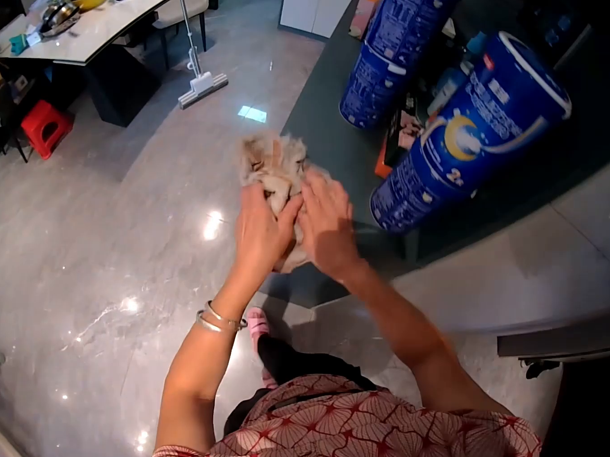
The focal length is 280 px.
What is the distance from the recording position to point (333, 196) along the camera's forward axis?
1.294 feet

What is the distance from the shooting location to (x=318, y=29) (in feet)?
6.152

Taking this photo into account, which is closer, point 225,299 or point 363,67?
point 225,299

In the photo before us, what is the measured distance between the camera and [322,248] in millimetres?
360

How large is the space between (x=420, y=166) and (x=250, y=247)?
22.5cm

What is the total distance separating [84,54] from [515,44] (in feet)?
4.206

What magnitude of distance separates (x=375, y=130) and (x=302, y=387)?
47.6 centimetres

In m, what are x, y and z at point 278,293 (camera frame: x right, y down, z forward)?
(-0.122, 0.303, 1.258)

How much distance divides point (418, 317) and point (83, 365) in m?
1.455

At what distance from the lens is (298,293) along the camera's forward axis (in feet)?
3.989

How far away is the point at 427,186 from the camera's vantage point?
305mm

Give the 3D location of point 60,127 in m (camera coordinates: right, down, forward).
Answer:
(-1.581, -0.640, 1.178)

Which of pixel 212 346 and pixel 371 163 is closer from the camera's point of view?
pixel 212 346

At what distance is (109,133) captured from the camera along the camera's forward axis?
4.361 feet

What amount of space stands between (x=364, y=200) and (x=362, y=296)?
179 millimetres

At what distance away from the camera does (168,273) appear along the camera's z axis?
47.33 inches

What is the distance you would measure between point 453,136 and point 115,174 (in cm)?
161.5

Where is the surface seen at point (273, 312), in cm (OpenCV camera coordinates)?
(-14.2, 39.2, 124.4)

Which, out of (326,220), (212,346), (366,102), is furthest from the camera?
(366,102)

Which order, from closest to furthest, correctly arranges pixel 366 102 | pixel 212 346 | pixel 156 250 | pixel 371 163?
pixel 212 346
pixel 366 102
pixel 371 163
pixel 156 250

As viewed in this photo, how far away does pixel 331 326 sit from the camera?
1237mm

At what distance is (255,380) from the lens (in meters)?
1.081

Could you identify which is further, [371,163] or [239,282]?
[371,163]
